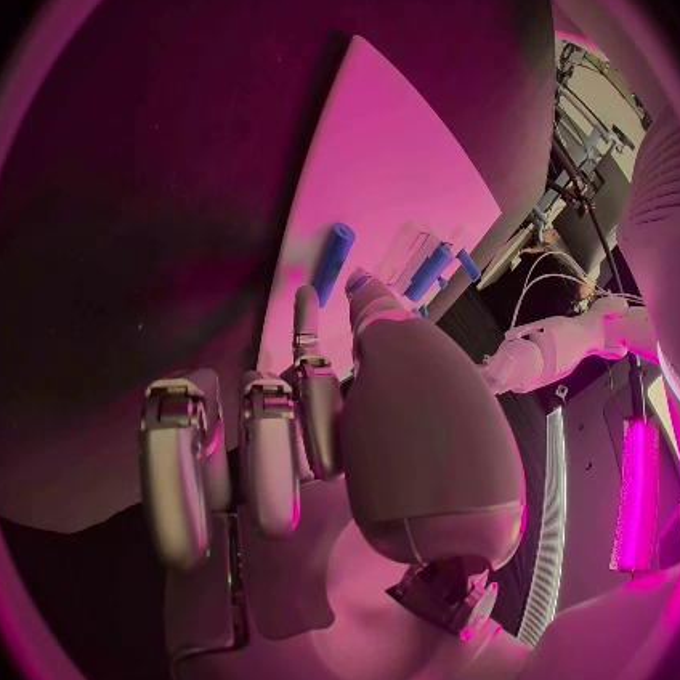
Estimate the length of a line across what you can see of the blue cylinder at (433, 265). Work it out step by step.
Actual span ≈ 6.1 cm
Opposite edges: (408, 297), (448, 247)
Apparent span = √((448 − 408)² + (297 − 247)²) = 64 px
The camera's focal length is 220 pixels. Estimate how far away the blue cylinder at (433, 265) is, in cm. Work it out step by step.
Distance = focal length × actual span ÷ apparent span = 220 × 6.1 ÷ 64 = 21.0 cm
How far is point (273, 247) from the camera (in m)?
0.11
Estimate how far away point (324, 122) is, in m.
0.07
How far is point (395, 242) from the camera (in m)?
0.18
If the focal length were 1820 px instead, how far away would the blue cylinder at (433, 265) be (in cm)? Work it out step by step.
Distance = focal length × actual span ÷ apparent span = 1820 × 6.1 ÷ 64 = 173.5 cm
